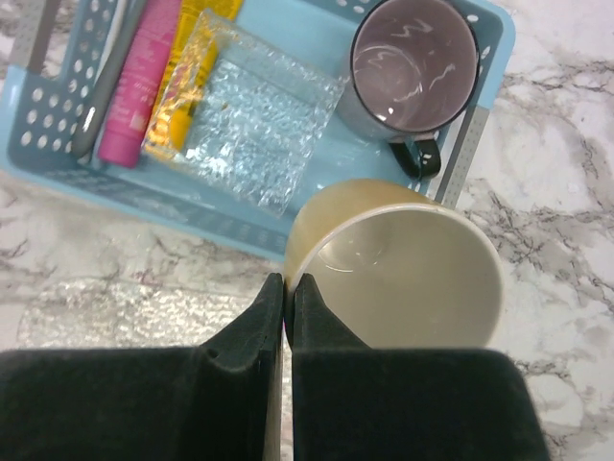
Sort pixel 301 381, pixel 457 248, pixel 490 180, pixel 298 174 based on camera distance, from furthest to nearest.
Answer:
pixel 490 180
pixel 298 174
pixel 457 248
pixel 301 381

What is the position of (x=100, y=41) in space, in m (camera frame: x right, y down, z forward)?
(-0.159, -0.145, 0.281)

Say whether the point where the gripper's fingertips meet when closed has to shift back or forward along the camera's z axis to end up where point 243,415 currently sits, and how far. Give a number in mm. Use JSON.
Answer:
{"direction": "back", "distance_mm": 95}

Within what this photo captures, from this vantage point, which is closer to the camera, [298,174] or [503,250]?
[298,174]

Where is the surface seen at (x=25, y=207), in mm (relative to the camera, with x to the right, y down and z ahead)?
(-239, -21, 312)

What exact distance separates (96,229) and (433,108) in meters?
0.290

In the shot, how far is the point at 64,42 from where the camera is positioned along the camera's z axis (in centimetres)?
29.9

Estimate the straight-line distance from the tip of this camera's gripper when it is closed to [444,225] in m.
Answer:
0.065

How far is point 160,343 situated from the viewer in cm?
33.8

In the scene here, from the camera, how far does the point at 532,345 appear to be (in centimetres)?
37.8

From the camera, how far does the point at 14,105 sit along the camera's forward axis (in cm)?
22.7

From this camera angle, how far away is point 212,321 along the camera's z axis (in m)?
0.340

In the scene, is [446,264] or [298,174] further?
[298,174]

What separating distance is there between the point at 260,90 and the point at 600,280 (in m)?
0.379

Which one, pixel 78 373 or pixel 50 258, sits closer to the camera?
pixel 78 373

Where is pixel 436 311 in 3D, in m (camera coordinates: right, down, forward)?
(0.059, 0.036, 0.173)

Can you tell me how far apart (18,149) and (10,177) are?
0.097 meters

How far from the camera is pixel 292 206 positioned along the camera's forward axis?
1.094ft

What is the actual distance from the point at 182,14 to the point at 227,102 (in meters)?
0.094

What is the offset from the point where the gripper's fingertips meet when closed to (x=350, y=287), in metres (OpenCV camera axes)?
(0.028, 0.010, 0.057)

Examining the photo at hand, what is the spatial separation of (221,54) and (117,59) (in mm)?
99

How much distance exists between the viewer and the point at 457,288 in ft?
0.539

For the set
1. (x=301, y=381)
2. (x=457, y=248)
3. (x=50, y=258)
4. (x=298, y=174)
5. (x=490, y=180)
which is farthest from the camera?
(x=490, y=180)

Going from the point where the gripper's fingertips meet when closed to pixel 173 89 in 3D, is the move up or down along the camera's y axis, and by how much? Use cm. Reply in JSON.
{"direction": "up", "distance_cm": 11.0}

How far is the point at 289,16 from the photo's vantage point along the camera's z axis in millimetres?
313

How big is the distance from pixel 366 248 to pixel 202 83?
5.88 inches

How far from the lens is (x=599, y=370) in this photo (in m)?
0.390
